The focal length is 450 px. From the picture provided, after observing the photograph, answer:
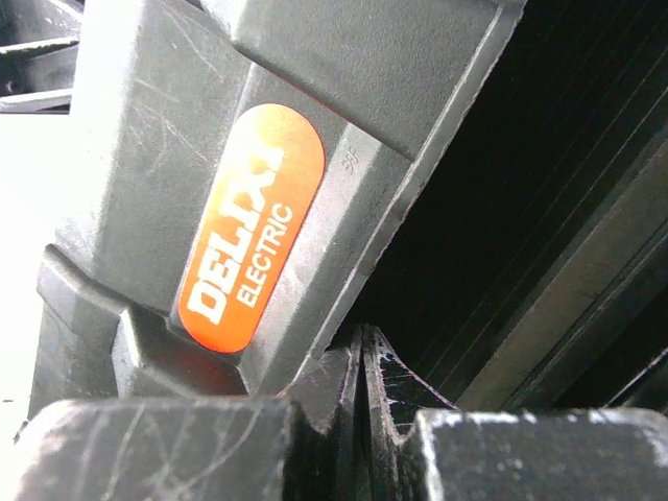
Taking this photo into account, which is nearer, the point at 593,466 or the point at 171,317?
the point at 593,466

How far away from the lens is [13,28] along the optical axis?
22.0 centimetres

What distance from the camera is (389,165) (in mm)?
102

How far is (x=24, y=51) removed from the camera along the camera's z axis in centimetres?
21.6

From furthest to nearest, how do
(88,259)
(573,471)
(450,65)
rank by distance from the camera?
(88,259)
(450,65)
(573,471)

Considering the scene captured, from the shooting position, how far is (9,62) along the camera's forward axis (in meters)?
0.219

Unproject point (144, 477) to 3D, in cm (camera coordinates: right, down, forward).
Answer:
(-1.3, 1.5, 3.1)

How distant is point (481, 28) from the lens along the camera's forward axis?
8.9 centimetres

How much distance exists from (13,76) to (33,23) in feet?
0.087

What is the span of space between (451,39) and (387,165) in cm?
2.9

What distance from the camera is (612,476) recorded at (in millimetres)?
28

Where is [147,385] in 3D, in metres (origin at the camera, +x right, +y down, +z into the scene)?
(-0.050, 0.036, 0.124)

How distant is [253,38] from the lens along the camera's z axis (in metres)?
0.091

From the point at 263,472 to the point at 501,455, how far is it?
0.016 meters

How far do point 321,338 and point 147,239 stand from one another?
5.5cm

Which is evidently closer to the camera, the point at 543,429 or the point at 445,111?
the point at 543,429

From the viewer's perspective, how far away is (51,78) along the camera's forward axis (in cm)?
21.8

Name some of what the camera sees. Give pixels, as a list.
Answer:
- orange DELIXI ELECTRIC label (248, 224)
